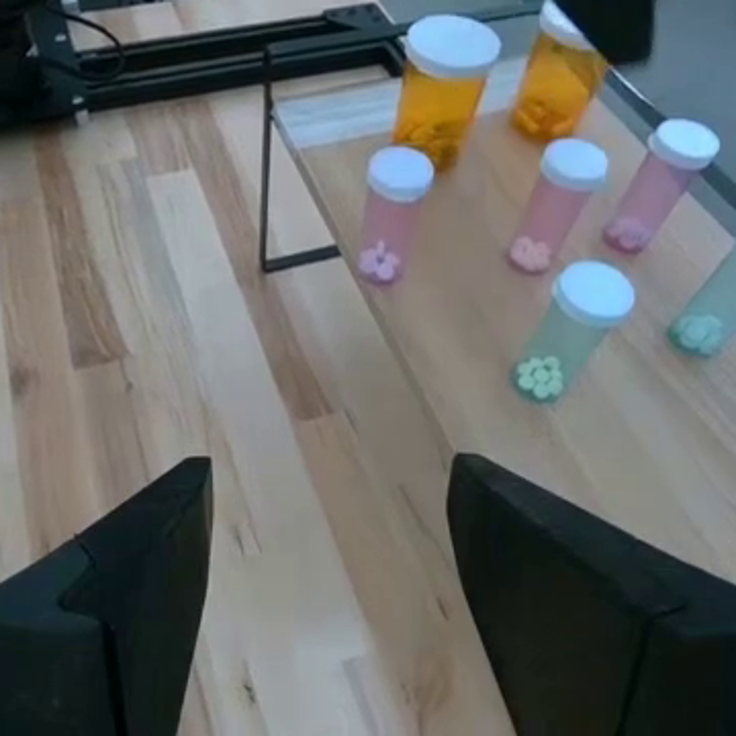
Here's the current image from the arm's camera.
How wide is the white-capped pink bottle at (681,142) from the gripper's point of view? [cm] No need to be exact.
About 2 centimeters.
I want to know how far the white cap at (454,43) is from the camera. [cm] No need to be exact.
About 32 centimeters.
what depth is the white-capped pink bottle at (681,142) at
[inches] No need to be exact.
About 11 inches.
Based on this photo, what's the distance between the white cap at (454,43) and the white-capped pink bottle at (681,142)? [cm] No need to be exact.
About 11 centimeters.
